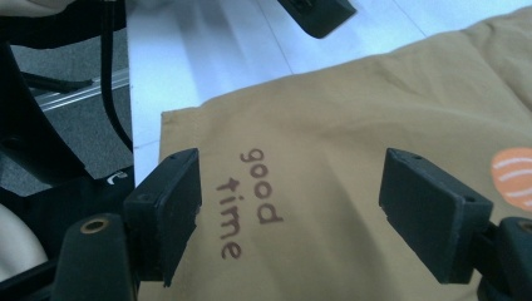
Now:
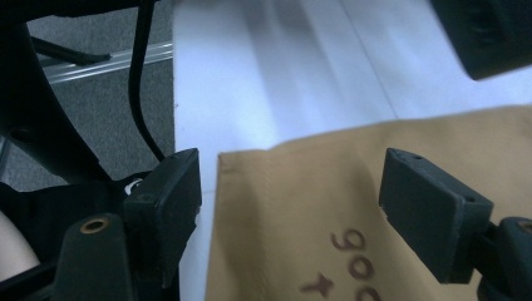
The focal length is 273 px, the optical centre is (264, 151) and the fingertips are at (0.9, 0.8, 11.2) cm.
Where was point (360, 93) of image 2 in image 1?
[264, 62]
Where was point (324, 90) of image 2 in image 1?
[236, 64]
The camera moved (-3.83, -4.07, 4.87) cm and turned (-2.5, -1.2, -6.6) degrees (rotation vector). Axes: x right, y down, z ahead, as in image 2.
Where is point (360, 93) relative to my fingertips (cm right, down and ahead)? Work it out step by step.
Same point in image 1: (264, 62)
Lens distortion: small
Corrected for the turn = (264, 62) rotated by (2.5, 1.2, 6.6) degrees = (281, 50)
Parallax in x = 281 - 360 = -79 px
Pixels from centre = 281 - 264 = 17 px
Depth = (focal length * move right - pixels from centre * move ahead) / parallax = (273 * (-3.83) - 17 * 4.87) / (-79) = (-1045.59 - 82.79) / (-79) = -1128.38 / (-79) = 14.3 cm
Right of the camera = (x - centre x) * depth / focal length = (360 - 264) * 14.3 / 273 = 5.0 cm
Down from the camera = (y - centre y) * depth / focal length = (93 - 151) * 14.3 / 273 = -3.0 cm
From the fingertips = (right, down, depth) - fingertips = (5.0, -3.0, 14.3) - (0.9, 0.8, 11.2) = (4.1, -3.8, 3.1) cm
Is that point where the fingertips would close? no
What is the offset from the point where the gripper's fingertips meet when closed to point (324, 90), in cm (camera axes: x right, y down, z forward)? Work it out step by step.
Same point in image 1: (236, 64)
Lens distortion: small
Corrected for the turn = (236, 64) rotated by (2.5, 1.2, 6.6) degrees = (252, 48)
Parallax in x = 252 - 324 = -72 px
Pixels from centre = 252 - 264 = -12 px
Depth = (focal length * move right - pixels from centre * move ahead) / parallax = (273 * (-3.83) - (-12) * 4.87) / (-72) = (-1045.59 - (-58.44)) / (-72) = -987.15 / (-72) = 13.7 cm
Right of the camera = (x - centre x) * depth / focal length = (324 - 264) * 13.7 / 273 = 3.0 cm
Down from the camera = (y - centre y) * depth / focal length = (90 - 151) * 13.7 / 273 = -3.1 cm
From the fingertips = (right, down, depth) - fingertips = (3.0, -3.1, 13.7) - (0.9, 0.8, 11.2) = (2.1, -3.9, 2.5) cm
Is that point where the fingertips would close? no
